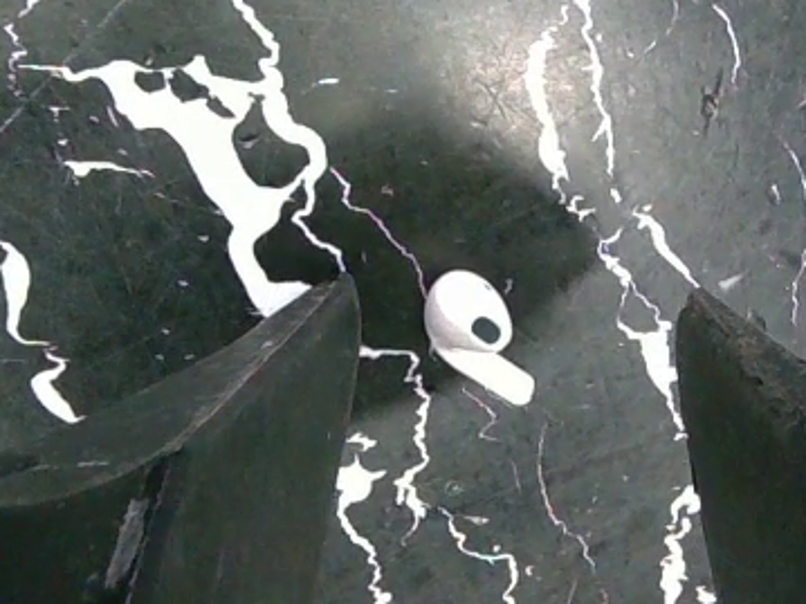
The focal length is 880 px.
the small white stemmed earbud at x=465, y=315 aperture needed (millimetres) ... 15
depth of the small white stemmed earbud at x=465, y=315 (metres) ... 0.160
